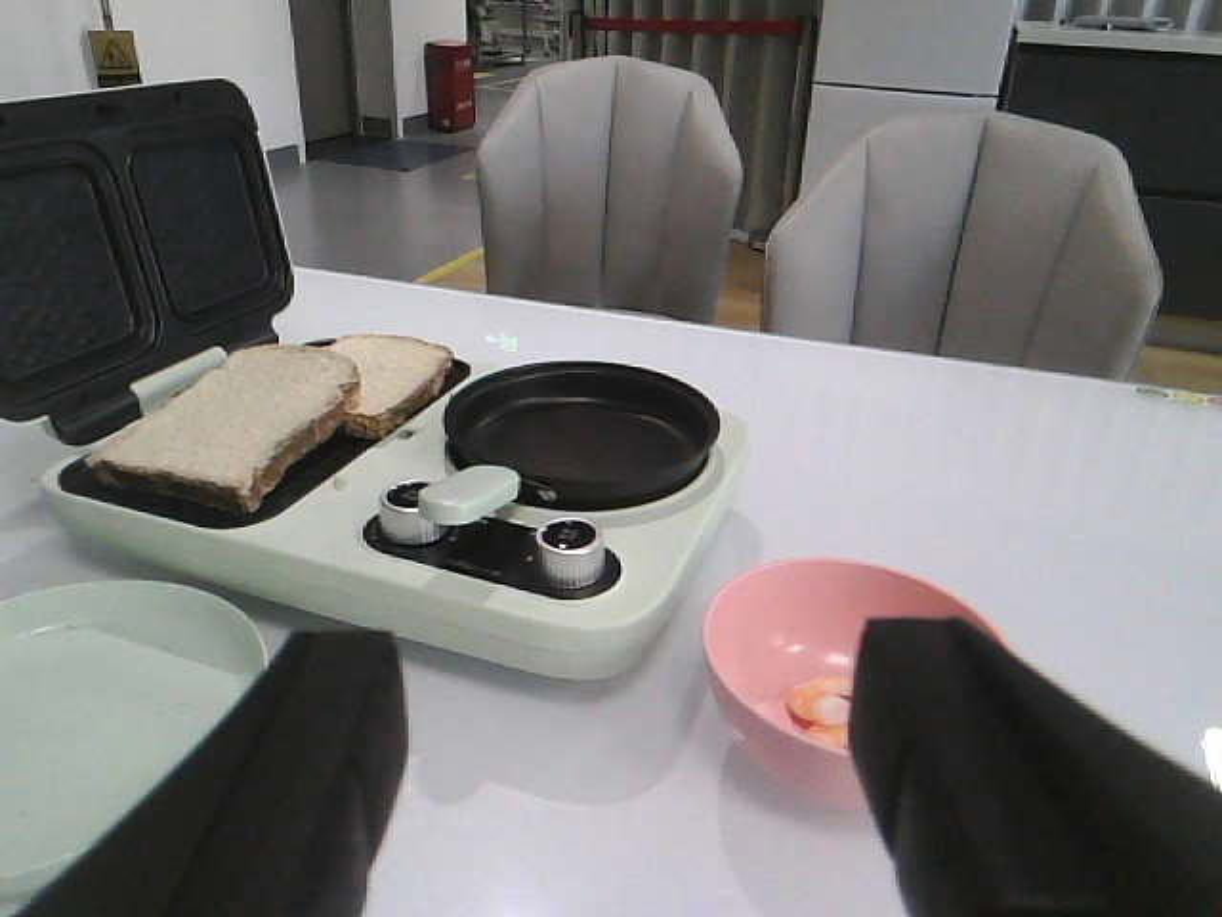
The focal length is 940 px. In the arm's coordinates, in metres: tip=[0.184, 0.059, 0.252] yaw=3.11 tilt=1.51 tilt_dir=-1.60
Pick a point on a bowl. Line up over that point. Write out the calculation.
Bowl: at (787, 621)
Spot straight below the gripper: below the picture
Error right in the picture ≈ 0.081 m
Error up in the picture ≈ 0.281 m
Picture right, in the arm's axes = (cos(yaw), sin(yaw)) = (cos(3.11), sin(3.11)) = (-1.000, 0.032)
Picture up, in the arm's axes = (-sin(yaw), cos(yaw)) = (-0.032, -1.000)
Move = error right · picture right + error up · picture up = 0.081 · (-1.000, 0.032) + 0.281 · (-0.032, -1.000) = (-0.090, -0.278) m
Target = tip + move = (0.184, 0.059) + (-0.090, -0.278) = (0.094, -0.219) m
Length of the move = √((-0.090)² + (-0.278)²) = 0.292 m
Lined up before moving (within 0.02 m)? 0.292 ≥ 0.02, so no
